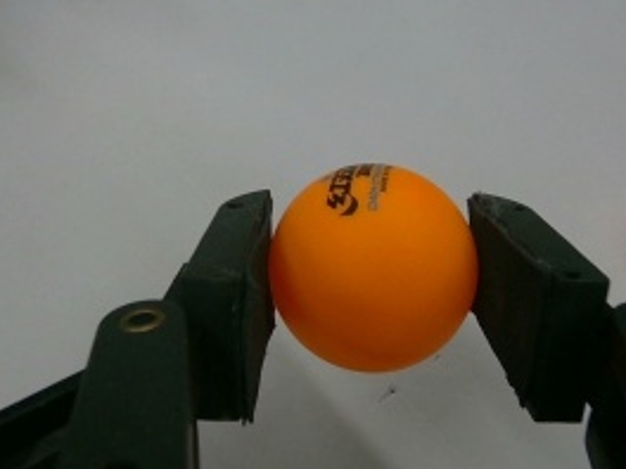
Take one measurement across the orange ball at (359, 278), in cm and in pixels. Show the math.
Actual size ≈ 3.1 cm
Edges: (299, 339), (444, 195)
Apparent size = sqrt((444 - 299)^2 + (339 - 195)^2) = 204 px
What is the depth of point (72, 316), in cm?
15.3
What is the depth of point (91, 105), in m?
0.20
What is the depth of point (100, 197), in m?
0.18
